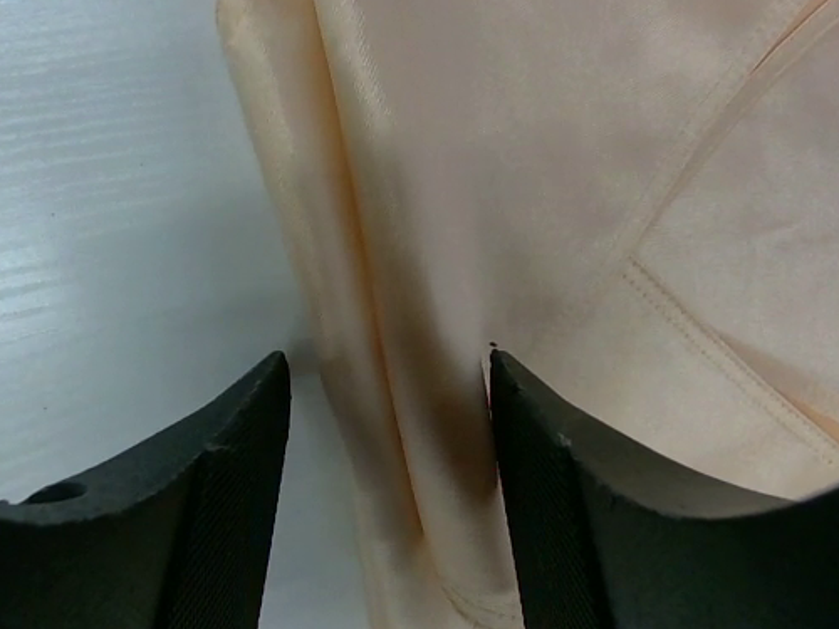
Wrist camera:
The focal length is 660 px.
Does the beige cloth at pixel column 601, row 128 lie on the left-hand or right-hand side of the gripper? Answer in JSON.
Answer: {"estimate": "right"}
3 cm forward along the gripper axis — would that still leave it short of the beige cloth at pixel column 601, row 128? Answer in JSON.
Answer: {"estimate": true}
